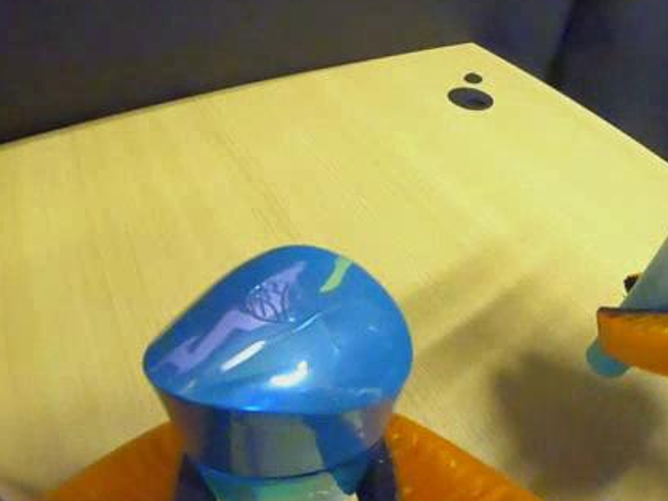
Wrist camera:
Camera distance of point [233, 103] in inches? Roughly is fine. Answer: approximately 21 inches
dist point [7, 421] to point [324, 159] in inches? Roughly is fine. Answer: approximately 14 inches
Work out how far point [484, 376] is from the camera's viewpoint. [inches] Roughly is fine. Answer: approximately 13 inches
